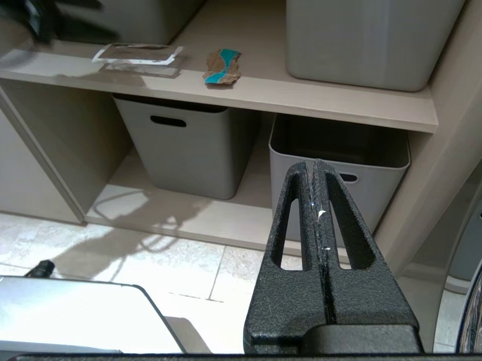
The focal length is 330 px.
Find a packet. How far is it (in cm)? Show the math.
Pixel: (222, 67)
Edge pixels: (207, 67), (239, 67)
Apparent span = 239 - 207 = 32 px
True span ≈ 5.4 cm
Depth = focal length × true span / apparent span = 330 × 5.4 / 32 = 55.7 cm
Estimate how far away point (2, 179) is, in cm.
72.7
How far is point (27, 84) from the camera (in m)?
0.60
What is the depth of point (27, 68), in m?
0.53
